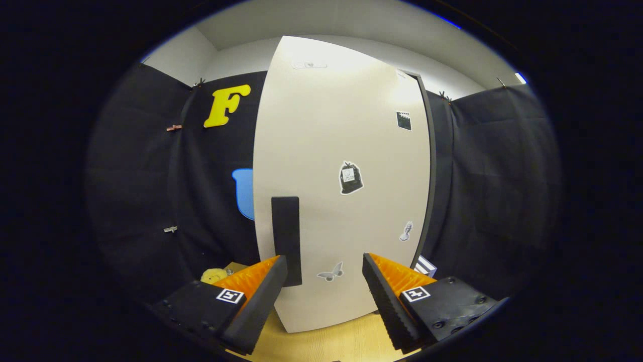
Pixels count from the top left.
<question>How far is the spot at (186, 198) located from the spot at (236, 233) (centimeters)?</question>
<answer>about 38 cm</answer>
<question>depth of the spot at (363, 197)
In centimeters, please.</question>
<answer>about 26 cm</answer>
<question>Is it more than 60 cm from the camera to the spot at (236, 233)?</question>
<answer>yes</answer>
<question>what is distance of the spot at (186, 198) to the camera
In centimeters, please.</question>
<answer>about 67 cm</answer>
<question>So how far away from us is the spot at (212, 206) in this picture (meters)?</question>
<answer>about 0.70 m</answer>
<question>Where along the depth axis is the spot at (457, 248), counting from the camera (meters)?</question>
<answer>about 0.65 m</answer>
